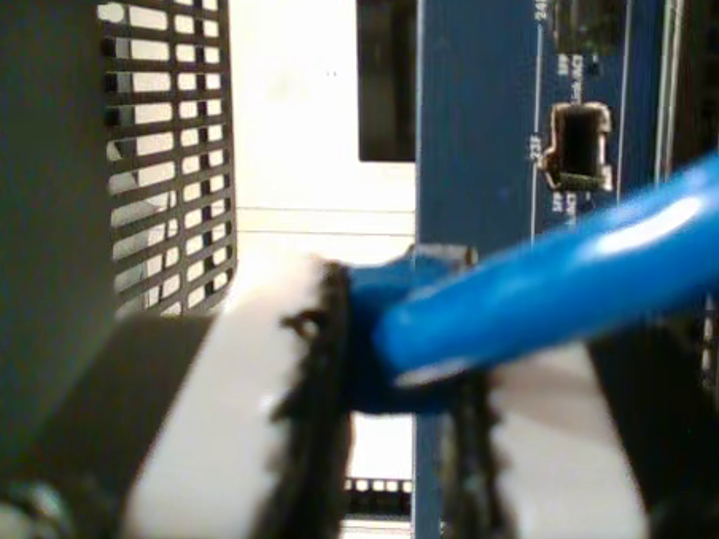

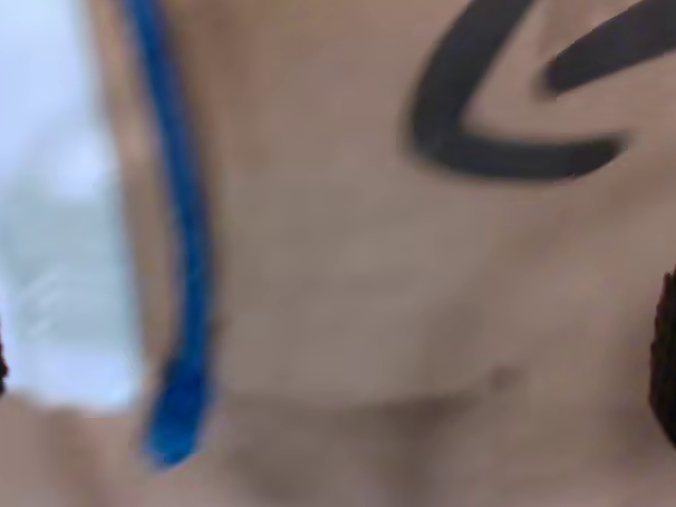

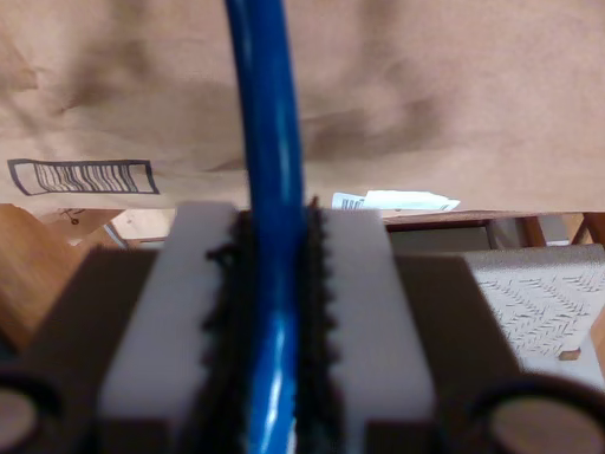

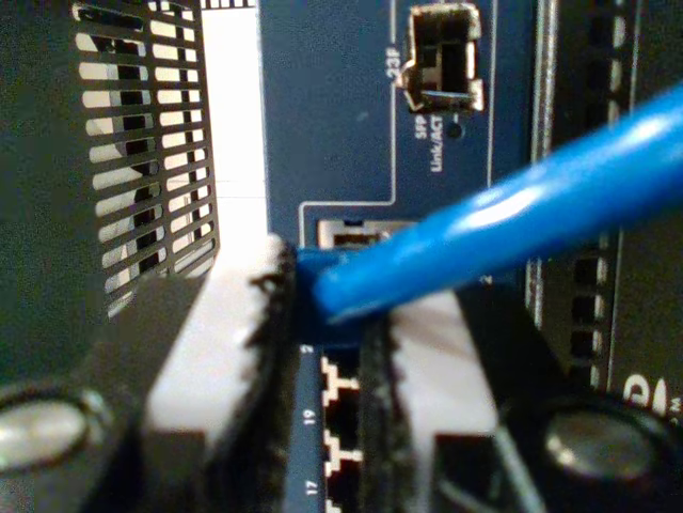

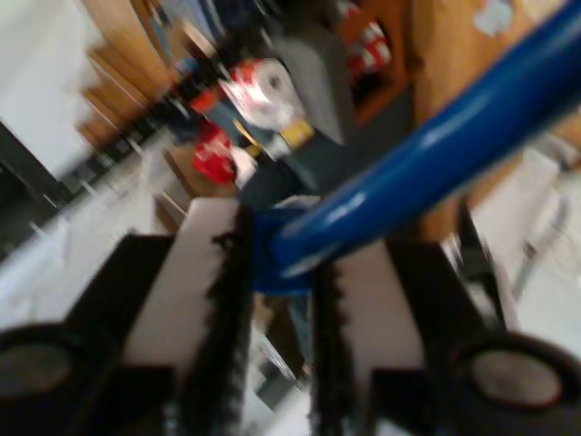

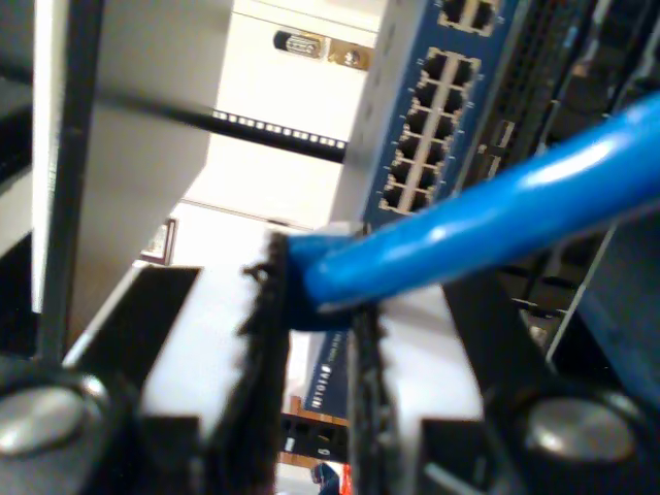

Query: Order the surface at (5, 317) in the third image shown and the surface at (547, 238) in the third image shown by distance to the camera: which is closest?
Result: The surface at (547, 238) in the third image shown is closest.
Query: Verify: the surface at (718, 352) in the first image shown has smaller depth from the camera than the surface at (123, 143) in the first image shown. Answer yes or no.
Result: yes
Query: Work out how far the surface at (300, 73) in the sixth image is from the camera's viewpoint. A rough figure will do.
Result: The camera is 2308 millimeters from the surface at (300, 73) in the sixth image.
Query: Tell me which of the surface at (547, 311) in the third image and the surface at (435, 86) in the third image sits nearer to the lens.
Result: The surface at (435, 86) in the third image is closest.
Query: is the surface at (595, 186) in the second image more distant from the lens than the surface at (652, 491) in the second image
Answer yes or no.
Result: no
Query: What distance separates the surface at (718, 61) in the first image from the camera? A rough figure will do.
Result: It's roughly 166 millimeters from the lens.
